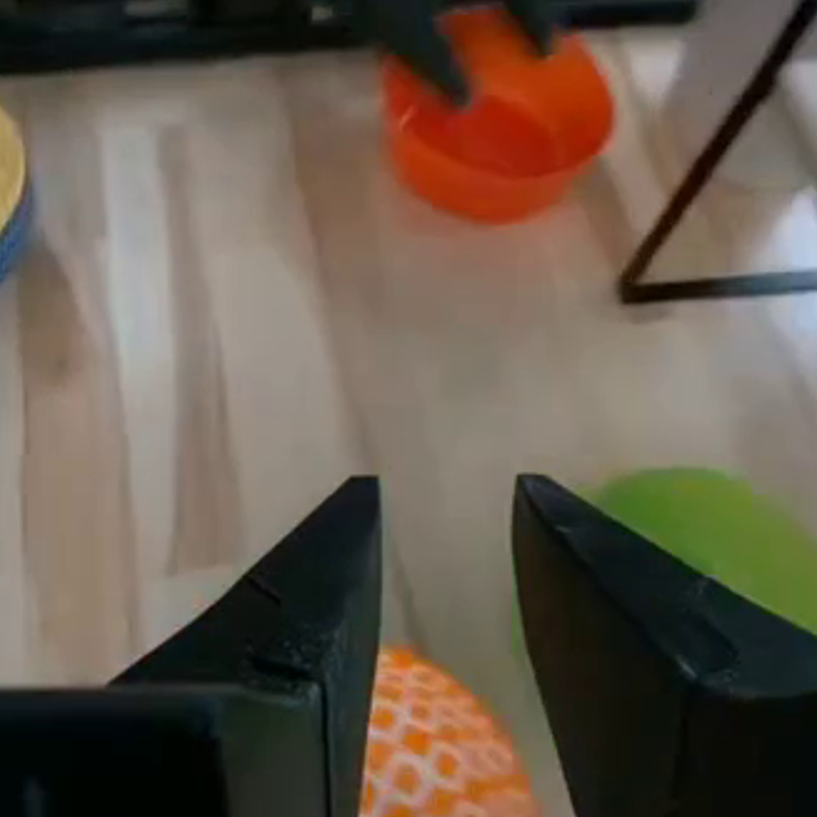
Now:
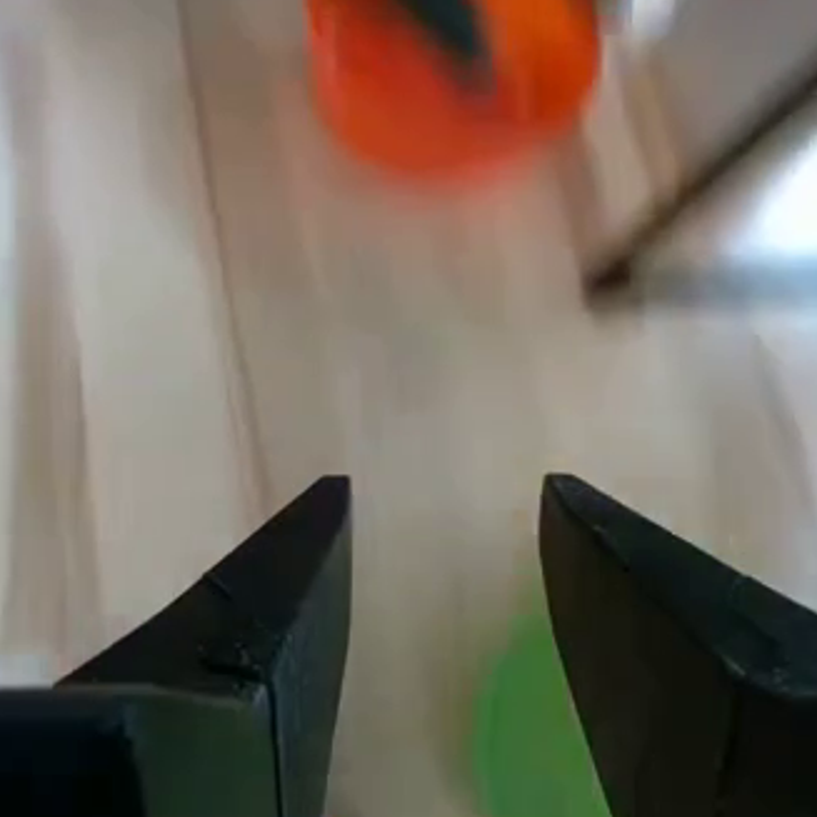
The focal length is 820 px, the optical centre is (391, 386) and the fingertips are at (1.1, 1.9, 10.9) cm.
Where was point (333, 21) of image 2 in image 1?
[405, 103]
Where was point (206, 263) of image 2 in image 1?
[313, 290]
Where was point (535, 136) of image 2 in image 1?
[564, 174]
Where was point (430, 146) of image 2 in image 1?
[482, 195]
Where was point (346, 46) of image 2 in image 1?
[414, 126]
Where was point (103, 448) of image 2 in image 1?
[242, 423]
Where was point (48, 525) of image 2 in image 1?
[203, 471]
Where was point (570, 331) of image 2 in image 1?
[609, 327]
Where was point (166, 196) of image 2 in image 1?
[282, 241]
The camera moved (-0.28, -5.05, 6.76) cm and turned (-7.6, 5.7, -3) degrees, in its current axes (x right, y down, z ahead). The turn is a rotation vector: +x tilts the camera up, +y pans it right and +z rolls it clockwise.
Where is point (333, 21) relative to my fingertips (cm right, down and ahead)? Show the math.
In image 1: (405, 103)
Lens distortion: small
With the camera's turn undone = (405, 103) rotated by (7.6, -5.7, 3) degrees = (340, -27)
Disparity in y = -27 - 21 = -48 px
Pixels from centre = -27 - 386 = -413 px
Depth = (focal length * move down - pixels from centre * move ahead) / disparity = (820 * (-5.05) - (-413) * 6.76) / (-48) = (-4141 - (-2791.88)) / (-48) = -1349.12 / (-48) = 28.1 cm
Right of the camera = (x - centre x) * depth / focal length = (333 - 391) * 28.1 / 820 = -2.0 cm
Down from the camera = (y - centre y) * depth / focal length = (21 - 386) * 28.1 / 820 = -12.5 cm
Offset = (right, down, depth) - fingertips = (-2.0, -12.5, 28.1) - (1.1, 1.9, 10.9) = (-3.1, -14.4, 17.2) cm
Between the fingers? no
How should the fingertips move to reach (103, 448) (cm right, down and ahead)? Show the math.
In image 1: (242, 423)
Lens distortion: small
With the camera's turn undone = (242, 423) rotated by (7.6, -5.7, 3) degrees = (156, 303)
Disparity in y = 303 - 448 = -145 px
Pixels from centre = 303 - 386 = -83 px
Depth = (focal length * move down - pixels from centre * move ahead) / disparity = (820 * (-5.05) - (-83) * 6.76) / (-145) = (-4141 - (-561.08)) / (-145) = -3579.92 / (-145) = 24.7 cm
Right of the camera = (x - centre x) * depth / focal length = (103 - 391) * 24.7 / 820 = -8.7 cm
Down from the camera = (y - centre y) * depth / focal length = (448 - 386) * 24.7 / 820 = 1.9 cm
Offset = (right, down, depth) - fingertips = (-8.7, 1.9, 24.7) - (1.1, 1.9, 10.9) = (-9.8, 0.0, 13.8) cm
Between the fingers? no
